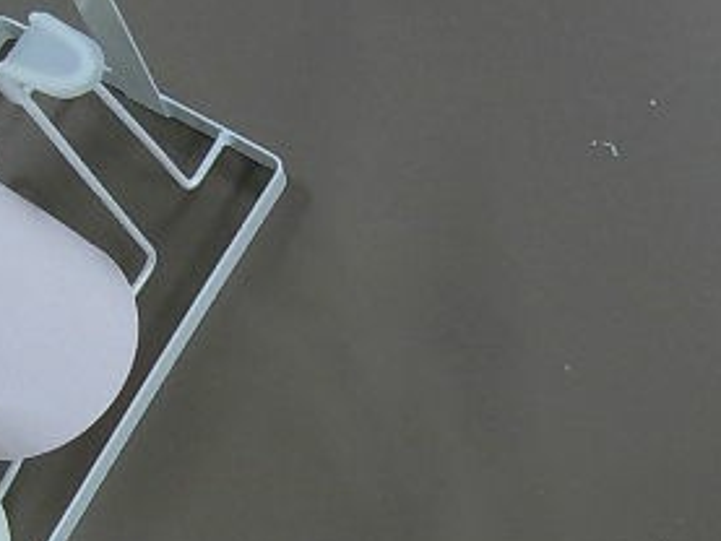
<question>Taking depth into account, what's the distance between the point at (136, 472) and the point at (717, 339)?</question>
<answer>224 mm</answer>
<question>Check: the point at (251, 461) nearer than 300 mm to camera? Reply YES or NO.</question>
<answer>NO</answer>
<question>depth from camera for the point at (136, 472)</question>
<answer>450 mm</answer>
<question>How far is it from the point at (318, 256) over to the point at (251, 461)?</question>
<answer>84 mm</answer>
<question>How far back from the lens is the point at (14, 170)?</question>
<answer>493 mm</answer>
